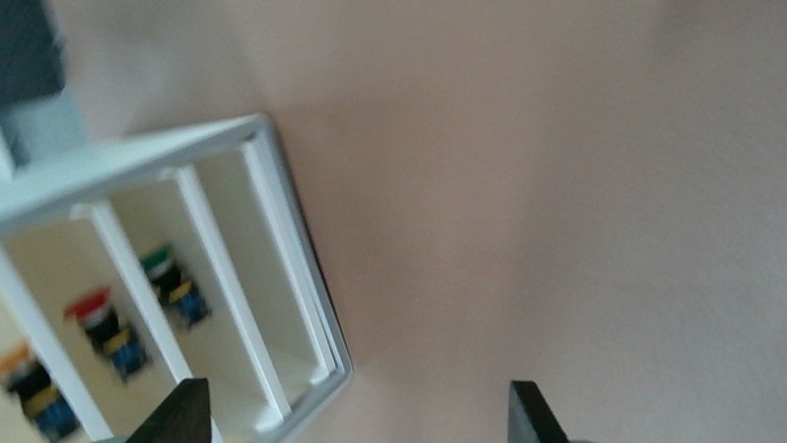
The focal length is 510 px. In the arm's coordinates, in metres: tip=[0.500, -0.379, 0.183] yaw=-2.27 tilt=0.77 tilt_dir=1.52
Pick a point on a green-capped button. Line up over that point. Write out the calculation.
Green-capped button: at (160, 265)
Spot straight below the gripper: (573, 192)
Offset right in the image ≈ -0.335 m
Offset up in the image ≈ -0.136 m
Image right, in the arm's axes = (cos(yaw), sin(yaw)) = (cos(-2.27), sin(-2.27)) = (-0.644, -0.765)
Image up, in the arm's axes = (-sin(yaw), cos(yaw)) = (0.765, -0.644)
Move = offset right × image right + offset up × image up = -0.335 × (-0.644, -0.765) + (-0.136) × (0.765, -0.644) = (0.112, 0.344) m
Target = tip + move = (0.500, -0.379) + (0.112, 0.344) = (0.612, -0.035) m
Length of the move = √(0.112² + 0.344²) = 0.362 m
Already lined up (within 0.02 m)? 0.362 ≥ 0.02, so no
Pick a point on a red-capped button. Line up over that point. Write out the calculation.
Red-capped button: at (92, 313)
Spot straight below the gripper: (573, 192)
Offset right in the image ≈ -0.321 m
Offset up in the image ≈ -0.139 m
Image right, in the arm's axes = (cos(yaw), sin(yaw)) = (cos(-2.27), sin(-2.27)) = (-0.644, -0.765)
Image up, in the arm's axes = (-sin(yaw), cos(yaw)) = (0.765, -0.644)
Move = offset right × image right + offset up × image up = -0.321 × (-0.644, -0.765) + (-0.139) × (0.765, -0.644) = (0.100, 0.335) m
Target = tip + move = (0.500, -0.379) + (0.100, 0.335) = (0.600, -0.044) m
Length of the move = √(0.100² + 0.335²) = 0.350 m
Already lined up (within 0.02 m)? 0.350 ≥ 0.02, so no
